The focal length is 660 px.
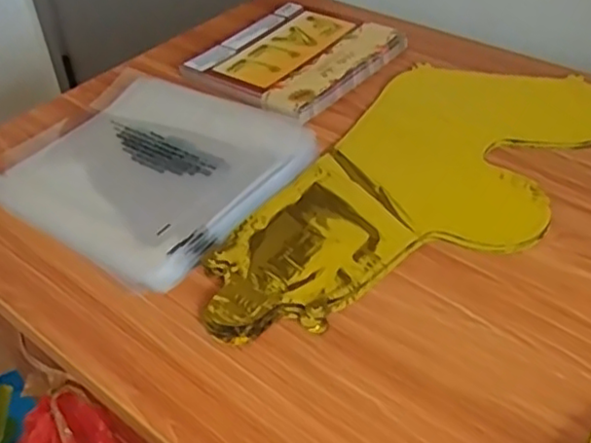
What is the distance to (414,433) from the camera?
1.266 feet

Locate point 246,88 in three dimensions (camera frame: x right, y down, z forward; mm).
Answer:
(-49, -133, 664)

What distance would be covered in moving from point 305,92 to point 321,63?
2.43 inches

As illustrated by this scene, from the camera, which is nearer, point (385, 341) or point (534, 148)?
point (385, 341)

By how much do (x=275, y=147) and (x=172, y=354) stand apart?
225 mm

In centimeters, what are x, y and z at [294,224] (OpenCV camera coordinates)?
(-0.1, 0.2, 51.6)

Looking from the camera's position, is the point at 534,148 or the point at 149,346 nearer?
the point at 149,346

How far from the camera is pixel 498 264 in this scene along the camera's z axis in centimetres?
48.3

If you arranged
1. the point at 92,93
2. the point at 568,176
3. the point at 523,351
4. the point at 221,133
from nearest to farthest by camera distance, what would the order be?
1. the point at 523,351
2. the point at 568,176
3. the point at 221,133
4. the point at 92,93

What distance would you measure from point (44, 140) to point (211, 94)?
0.163m

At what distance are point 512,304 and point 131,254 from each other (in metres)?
0.276

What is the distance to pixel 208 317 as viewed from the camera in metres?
0.450

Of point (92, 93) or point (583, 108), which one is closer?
point (583, 108)

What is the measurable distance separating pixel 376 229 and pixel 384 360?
0.426ft

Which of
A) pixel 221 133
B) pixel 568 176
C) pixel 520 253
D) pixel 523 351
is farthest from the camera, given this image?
pixel 221 133

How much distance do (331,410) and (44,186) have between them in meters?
0.334

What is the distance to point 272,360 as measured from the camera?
428mm

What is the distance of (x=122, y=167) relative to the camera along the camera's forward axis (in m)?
0.588

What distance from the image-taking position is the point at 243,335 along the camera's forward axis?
1.443ft

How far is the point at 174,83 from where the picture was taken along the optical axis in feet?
2.198

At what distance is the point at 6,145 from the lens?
0.604m

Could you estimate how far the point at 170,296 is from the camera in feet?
1.551

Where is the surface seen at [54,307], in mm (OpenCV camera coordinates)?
(-170, 61, 469)
